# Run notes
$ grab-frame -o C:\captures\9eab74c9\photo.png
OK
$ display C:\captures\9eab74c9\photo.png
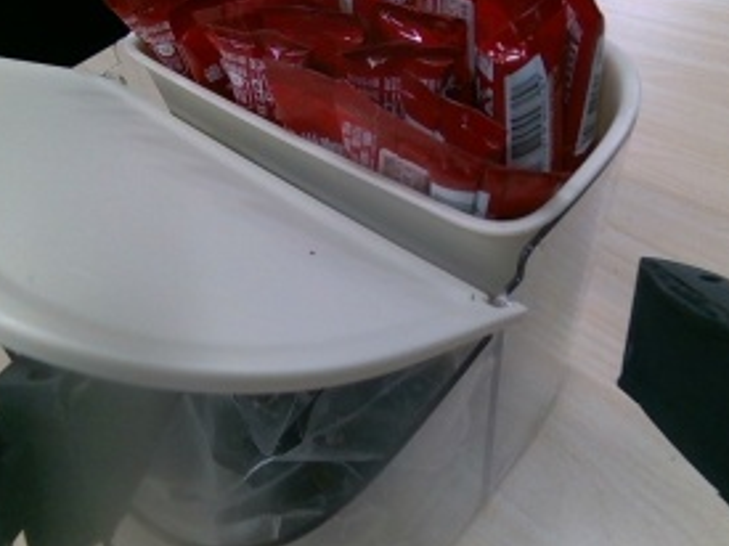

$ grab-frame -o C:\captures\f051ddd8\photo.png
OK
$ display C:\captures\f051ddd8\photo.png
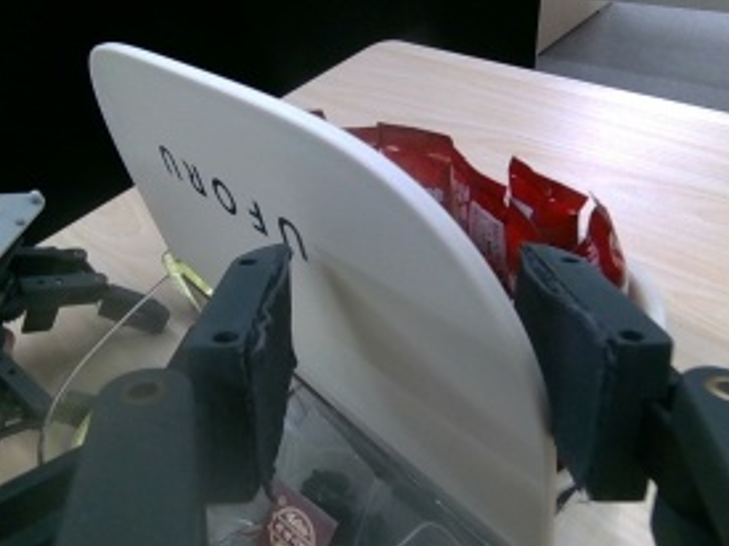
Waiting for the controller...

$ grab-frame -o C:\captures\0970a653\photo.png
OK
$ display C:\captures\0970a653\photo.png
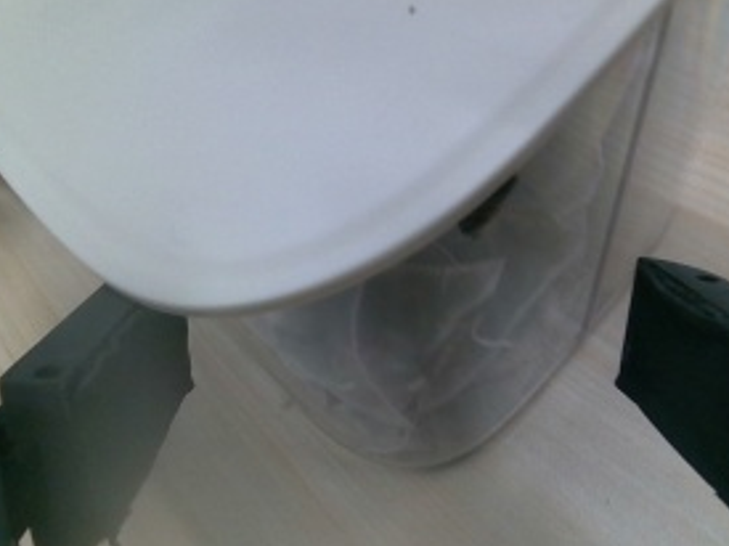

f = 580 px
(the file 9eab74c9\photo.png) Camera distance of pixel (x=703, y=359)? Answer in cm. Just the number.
7.9
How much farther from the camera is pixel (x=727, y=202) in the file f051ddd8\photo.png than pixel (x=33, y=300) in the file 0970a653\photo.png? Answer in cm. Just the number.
11.2
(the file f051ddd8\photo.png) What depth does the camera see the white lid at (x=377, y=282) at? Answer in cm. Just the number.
9.4
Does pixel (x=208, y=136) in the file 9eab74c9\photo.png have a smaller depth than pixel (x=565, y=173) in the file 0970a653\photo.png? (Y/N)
N
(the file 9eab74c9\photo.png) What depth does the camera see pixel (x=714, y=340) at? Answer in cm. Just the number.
7.7
